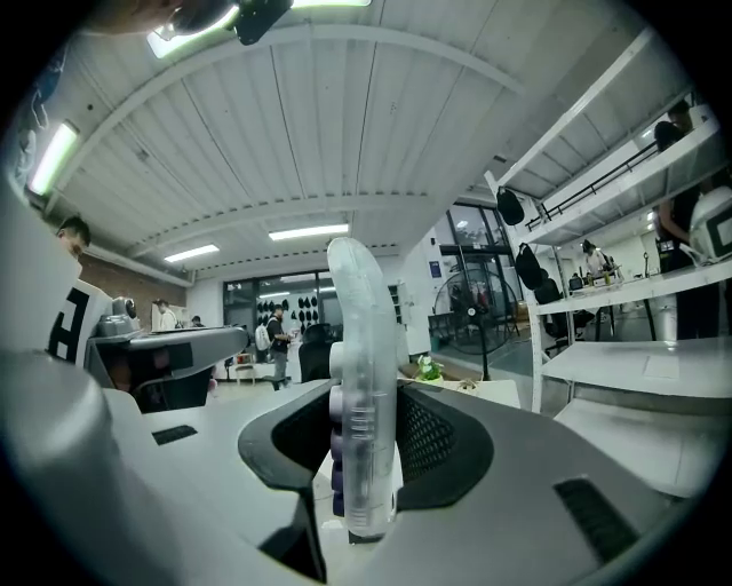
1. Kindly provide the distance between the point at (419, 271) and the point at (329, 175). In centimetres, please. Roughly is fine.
316 cm.
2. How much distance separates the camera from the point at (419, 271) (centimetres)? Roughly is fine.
432 cm.
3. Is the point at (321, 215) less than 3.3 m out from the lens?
Yes.
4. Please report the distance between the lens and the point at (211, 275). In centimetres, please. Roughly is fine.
354 cm.
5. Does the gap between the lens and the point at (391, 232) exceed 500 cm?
No.
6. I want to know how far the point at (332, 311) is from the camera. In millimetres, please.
4109 mm.
